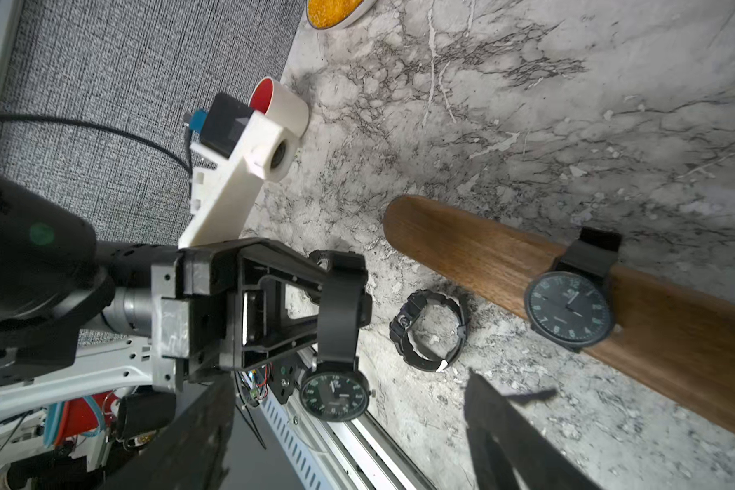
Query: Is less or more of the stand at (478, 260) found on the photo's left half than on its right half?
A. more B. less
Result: B
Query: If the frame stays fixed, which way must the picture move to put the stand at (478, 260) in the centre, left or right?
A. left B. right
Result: A
